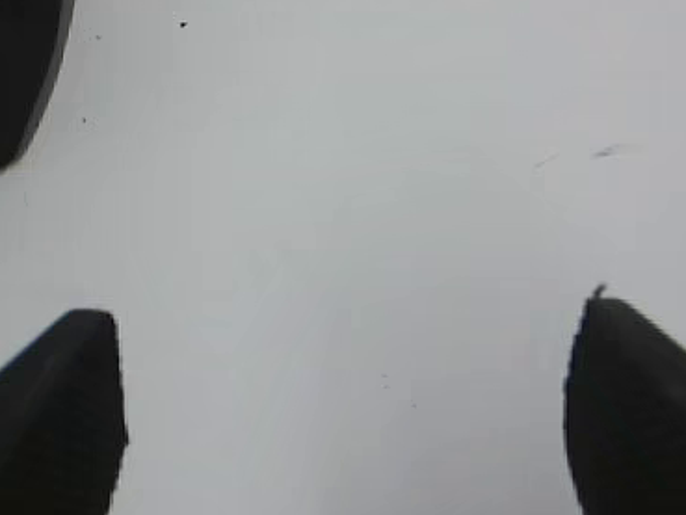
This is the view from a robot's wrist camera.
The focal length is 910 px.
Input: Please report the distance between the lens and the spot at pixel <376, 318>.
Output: Around 0.381 meters
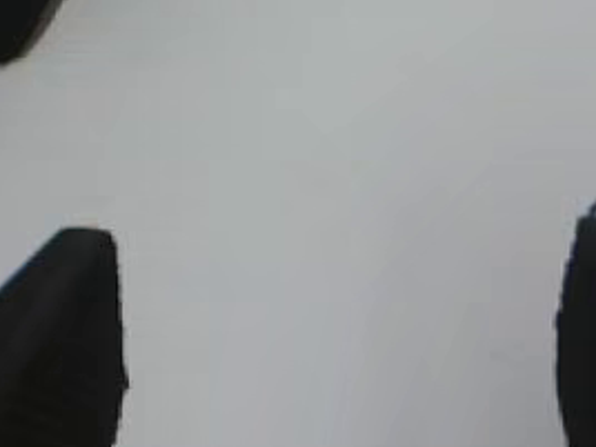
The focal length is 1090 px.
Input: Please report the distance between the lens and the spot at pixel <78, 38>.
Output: Around 0.441 meters
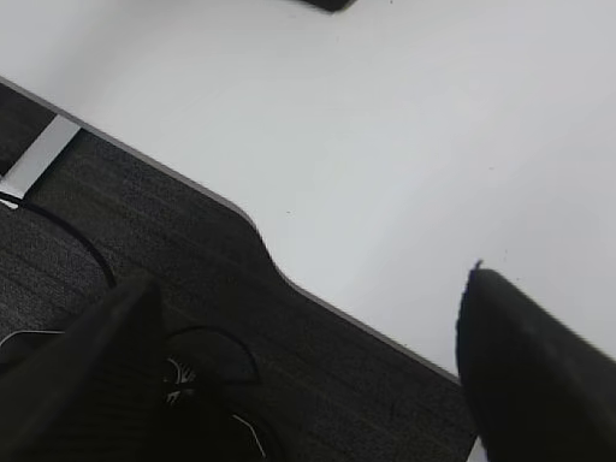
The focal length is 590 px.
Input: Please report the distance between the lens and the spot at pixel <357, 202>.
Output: Around 0.363 meters
